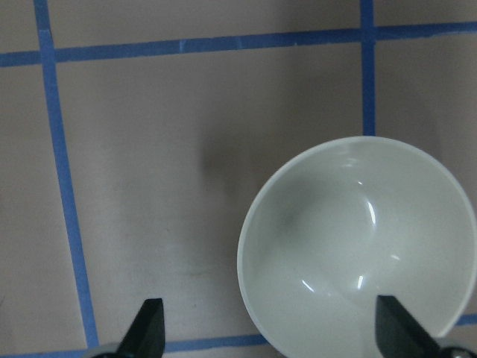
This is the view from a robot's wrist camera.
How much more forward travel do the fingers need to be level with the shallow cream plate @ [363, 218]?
116 millimeters
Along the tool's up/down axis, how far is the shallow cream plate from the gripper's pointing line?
15 millimeters up
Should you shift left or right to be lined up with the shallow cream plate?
Right
